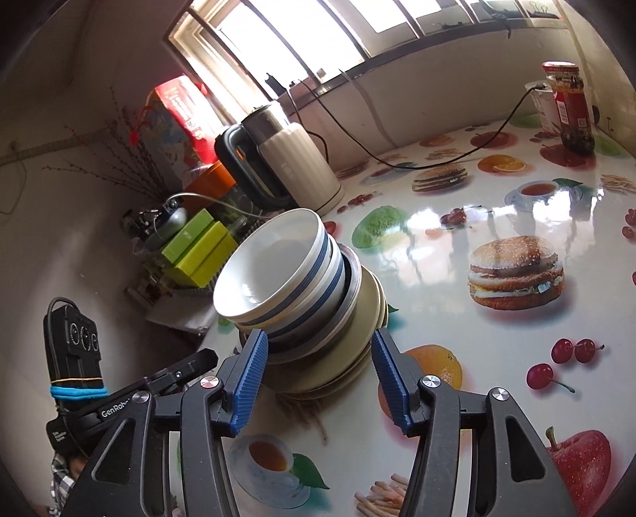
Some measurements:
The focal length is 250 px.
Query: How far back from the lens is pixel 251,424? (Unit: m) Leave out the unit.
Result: 0.211
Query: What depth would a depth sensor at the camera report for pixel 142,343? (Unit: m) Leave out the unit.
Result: 0.856
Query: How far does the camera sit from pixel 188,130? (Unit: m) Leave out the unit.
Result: 0.507
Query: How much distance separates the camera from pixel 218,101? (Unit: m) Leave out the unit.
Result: 0.576
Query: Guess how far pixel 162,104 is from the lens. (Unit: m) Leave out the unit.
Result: 0.442
